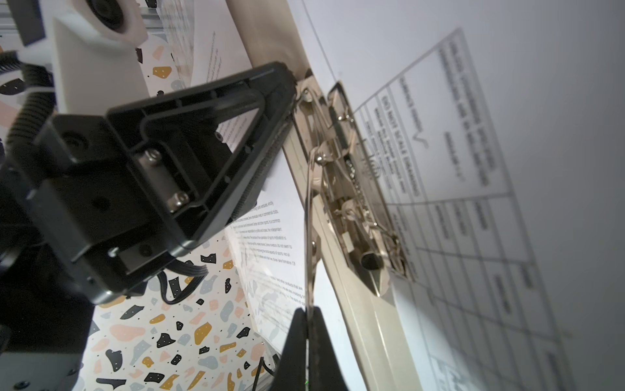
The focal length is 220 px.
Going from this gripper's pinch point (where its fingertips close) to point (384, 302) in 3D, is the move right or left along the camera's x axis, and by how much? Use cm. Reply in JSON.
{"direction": "right", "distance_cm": 3.3}

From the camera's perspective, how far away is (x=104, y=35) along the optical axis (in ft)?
0.348

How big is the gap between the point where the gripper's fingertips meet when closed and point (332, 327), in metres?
0.067

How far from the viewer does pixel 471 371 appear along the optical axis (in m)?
0.068

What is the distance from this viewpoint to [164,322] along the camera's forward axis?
23.24 inches

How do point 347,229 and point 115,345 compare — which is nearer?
point 347,229

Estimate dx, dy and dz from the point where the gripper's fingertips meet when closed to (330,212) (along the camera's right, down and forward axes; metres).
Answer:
(0.012, -0.042, 0.008)

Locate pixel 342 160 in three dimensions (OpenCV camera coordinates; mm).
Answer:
(13, -12, 85)

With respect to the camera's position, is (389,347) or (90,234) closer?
(90,234)

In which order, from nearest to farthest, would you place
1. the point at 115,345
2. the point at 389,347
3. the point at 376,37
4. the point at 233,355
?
the point at 376,37
the point at 389,347
the point at 115,345
the point at 233,355

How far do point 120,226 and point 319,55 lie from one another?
98 mm

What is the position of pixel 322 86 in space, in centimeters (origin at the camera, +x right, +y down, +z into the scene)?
(0.5, -3.8, 8.3)

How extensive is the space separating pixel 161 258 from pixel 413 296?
0.350 ft

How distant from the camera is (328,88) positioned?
80 millimetres

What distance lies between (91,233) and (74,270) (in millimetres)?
14

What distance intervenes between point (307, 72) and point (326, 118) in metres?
0.019

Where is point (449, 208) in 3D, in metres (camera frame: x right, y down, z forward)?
(0.037, 0.004, 0.057)

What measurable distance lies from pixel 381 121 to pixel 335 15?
3.4 cm

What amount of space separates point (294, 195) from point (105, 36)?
0.119 metres

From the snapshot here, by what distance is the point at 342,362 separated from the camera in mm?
156

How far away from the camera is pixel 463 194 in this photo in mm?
54

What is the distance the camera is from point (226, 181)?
9.2 centimetres

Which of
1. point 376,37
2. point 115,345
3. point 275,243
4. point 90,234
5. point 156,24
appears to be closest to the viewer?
point 376,37

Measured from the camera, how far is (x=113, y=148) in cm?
8.7

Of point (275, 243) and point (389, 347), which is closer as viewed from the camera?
point (389, 347)

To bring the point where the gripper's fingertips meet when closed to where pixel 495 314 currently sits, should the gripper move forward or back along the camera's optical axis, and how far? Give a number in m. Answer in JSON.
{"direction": "back", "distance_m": 0.038}

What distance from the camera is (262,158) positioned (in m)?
0.090
